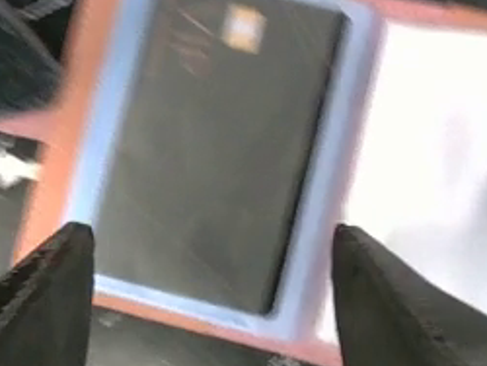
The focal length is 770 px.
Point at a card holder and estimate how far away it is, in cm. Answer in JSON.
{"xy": [248, 108], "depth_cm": 21.1}
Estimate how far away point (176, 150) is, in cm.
20.9
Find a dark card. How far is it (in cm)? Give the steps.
Position in the image: (209, 160)
Edges: (122, 119), (307, 166)
Span in the image = √((307 − 122)² + (166 − 119)²) = 191 px
True span ≈ 5.2 cm
Depth = focal length × true span / span in the image = 770 × 5.2 / 191 = 21.0 cm
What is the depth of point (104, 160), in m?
0.210
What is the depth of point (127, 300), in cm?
20.9
